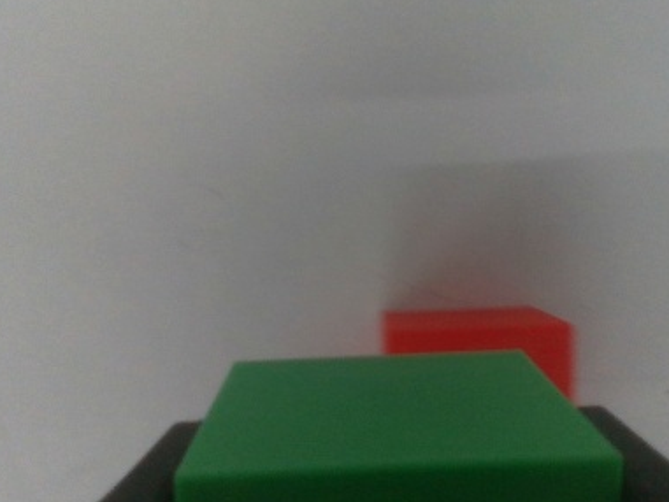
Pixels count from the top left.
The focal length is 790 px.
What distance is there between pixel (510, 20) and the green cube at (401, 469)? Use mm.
189 mm
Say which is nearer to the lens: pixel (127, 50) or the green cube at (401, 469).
the green cube at (401, 469)
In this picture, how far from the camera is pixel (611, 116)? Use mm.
247 mm
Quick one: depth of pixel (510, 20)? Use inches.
9.8 in
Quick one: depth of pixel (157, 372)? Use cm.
25.2 cm
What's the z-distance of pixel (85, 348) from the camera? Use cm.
25.3 cm
